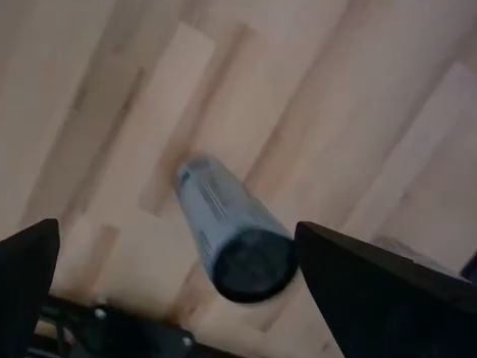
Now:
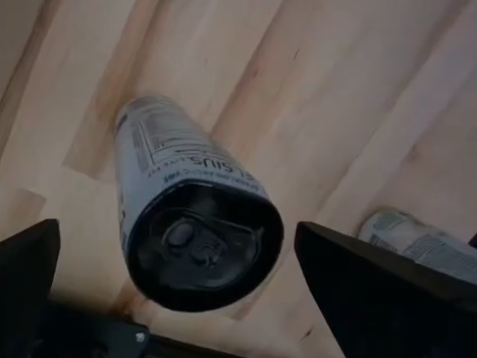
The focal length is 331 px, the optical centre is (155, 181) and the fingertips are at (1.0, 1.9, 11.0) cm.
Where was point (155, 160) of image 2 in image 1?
[225, 213]
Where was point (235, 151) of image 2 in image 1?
[263, 196]
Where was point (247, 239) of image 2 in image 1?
[279, 262]
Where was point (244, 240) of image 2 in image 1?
[277, 262]
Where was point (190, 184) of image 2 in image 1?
[250, 229]
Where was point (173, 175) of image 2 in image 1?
[239, 223]
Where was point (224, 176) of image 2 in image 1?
[268, 225]
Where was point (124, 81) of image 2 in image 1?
[183, 144]
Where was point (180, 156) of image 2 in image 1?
[241, 211]
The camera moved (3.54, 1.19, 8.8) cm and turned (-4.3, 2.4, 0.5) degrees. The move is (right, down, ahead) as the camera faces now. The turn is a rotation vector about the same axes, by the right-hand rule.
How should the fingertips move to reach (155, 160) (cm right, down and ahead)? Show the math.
Same point in image 1: (225, 213)
Lens distortion: small
Without the rotation = (225, 213) rotated by (4.3, -2.4, -0.5) degrees = (211, 187)
Shift in x = 211 - 155 = 56 px
Pixels from centre = 211 - 155 = 56 px
Depth = (focal length * move right - pixels from centre * move ahead) / shift = (331 * 3.54 - 56 * 8.8) / 56 = (1171.74 - 492.8) / 56 = 678.94 / 56 = 12.1 cm
Right of the camera = (x - centre x) * depth / focal length = (155 - 155) * 12.1 / 331 = 0.0 cm
Down from the camera = (y - centre y) * depth / focal length = (160 - 181) * 12.1 / 331 = -0.8 cm
Offset = (right, down, depth) - fingertips = (0.0, -0.8, 12.1) - (1.0, 1.9, 11.0) = (-1.0, -2.7, 1.1) cm
Would the fingertips close on that exact spot? no
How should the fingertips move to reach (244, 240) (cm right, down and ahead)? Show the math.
Same point in image 1: (277, 262)
Lens distortion: small, but the parallax is too slight for a reliable depth
Estimated depth ≈ 11.5 cm
Right of the camera = (x - centre x) * depth / focal length = (244 - 155) * 11.5 / 331 = 3.1 cm
Down from the camera = (y - centre y) * depth / focal length = (240 - 181) * 11.5 / 331 = 2.0 cm
Offset = (right, down, depth) - fingertips = (3.1, 2.0, 11.5) - (1.0, 1.9, 11.0) = (2.1, 0.1, 0.5) cm
Would the fingertips close on that exact spot? maybe
